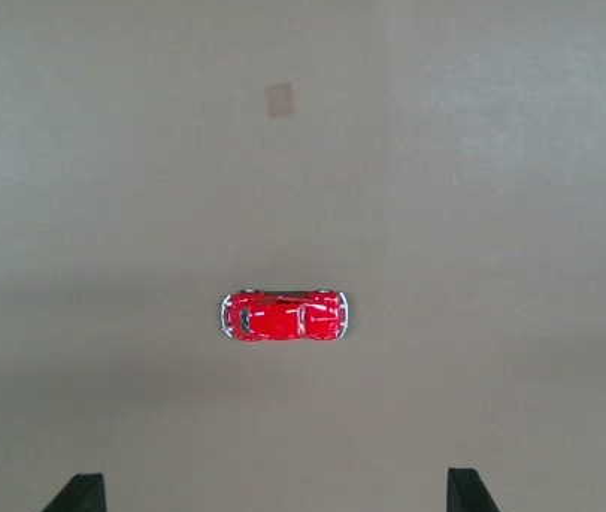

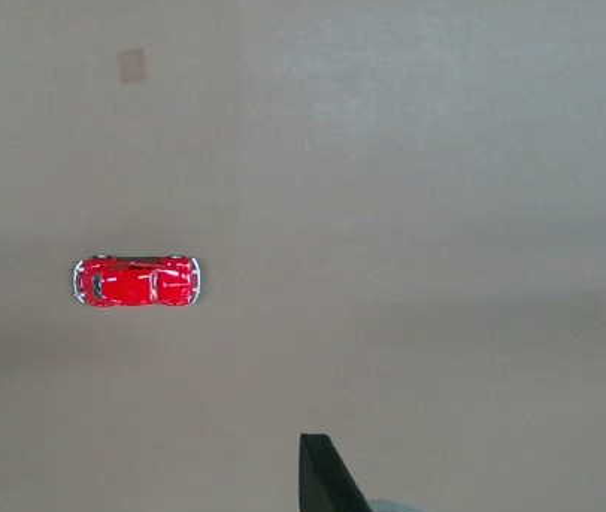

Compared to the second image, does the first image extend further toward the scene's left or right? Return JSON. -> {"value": "left"}
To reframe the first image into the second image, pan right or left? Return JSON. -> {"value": "right"}
